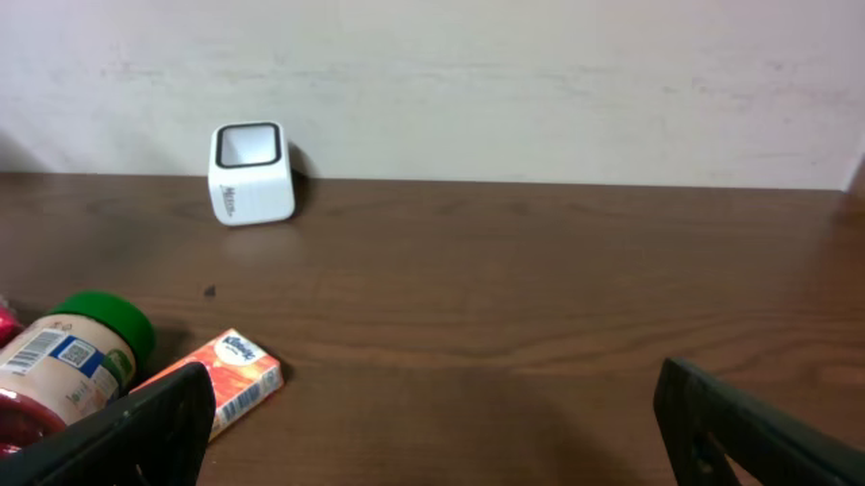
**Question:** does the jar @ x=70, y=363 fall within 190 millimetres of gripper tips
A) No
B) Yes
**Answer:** A

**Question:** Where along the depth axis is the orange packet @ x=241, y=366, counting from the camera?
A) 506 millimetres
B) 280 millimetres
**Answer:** B

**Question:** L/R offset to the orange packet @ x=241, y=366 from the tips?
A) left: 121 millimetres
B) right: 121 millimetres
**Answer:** A

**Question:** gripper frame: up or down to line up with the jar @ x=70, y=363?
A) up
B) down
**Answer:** B

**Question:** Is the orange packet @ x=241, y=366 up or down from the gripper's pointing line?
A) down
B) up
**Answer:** A

